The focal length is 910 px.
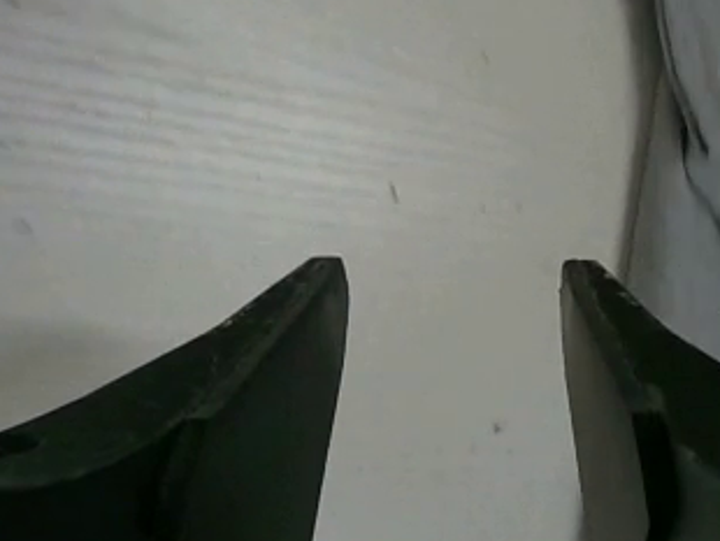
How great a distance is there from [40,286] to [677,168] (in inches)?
7.55

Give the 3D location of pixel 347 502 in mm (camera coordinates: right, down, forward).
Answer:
(-2, 57, 234)

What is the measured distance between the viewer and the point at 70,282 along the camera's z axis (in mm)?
199

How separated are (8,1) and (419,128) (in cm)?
10.4

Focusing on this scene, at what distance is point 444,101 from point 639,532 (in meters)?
0.19

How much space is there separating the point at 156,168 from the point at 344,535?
10.1 cm

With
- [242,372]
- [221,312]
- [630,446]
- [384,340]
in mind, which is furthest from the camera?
[384,340]

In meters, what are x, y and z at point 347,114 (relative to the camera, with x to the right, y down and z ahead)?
(-0.003, -0.040, 0.232)

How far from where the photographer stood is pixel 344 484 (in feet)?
0.77

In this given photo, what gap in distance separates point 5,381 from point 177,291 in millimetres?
39

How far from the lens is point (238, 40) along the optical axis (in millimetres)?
216

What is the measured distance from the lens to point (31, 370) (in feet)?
0.64

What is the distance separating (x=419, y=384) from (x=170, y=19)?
11.1cm

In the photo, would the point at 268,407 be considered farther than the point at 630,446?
Yes

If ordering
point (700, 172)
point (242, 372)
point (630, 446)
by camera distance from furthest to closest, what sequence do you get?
point (700, 172), point (242, 372), point (630, 446)

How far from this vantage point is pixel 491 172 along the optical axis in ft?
0.84

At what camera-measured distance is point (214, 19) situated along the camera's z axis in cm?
21.3

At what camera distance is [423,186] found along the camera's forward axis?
24.4cm

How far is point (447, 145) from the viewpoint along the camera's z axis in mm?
248

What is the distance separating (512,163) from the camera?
260 mm

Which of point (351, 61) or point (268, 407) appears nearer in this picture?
point (268, 407)

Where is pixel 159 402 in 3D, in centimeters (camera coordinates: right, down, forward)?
(-1.9, 1.2, 9.2)

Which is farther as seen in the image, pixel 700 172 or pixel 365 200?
pixel 700 172
